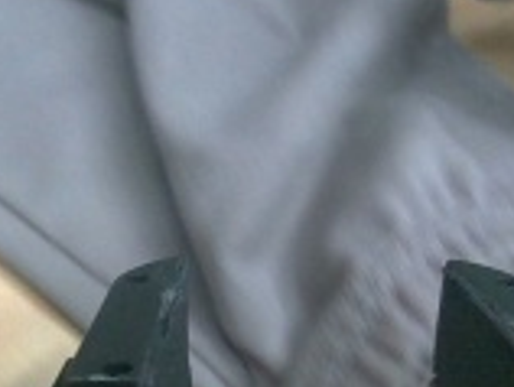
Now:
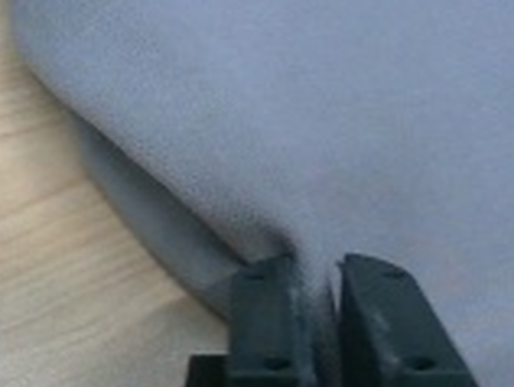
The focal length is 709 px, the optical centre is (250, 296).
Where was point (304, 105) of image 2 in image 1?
out of view
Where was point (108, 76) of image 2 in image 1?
out of view
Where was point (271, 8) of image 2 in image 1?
out of view
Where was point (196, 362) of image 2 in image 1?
on the gripper
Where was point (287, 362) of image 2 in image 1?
on the gripper
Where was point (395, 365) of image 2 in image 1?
on the gripper
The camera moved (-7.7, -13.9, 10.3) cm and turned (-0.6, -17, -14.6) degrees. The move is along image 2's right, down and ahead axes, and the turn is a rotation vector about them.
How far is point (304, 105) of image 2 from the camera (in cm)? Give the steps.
Match in image 1: out of view, so can't triangulate
Estimated depth ~ 12.9 cm
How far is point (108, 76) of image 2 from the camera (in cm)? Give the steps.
Match in image 1: out of view, so can't triangulate
Estimated depth ~ 12.0 cm
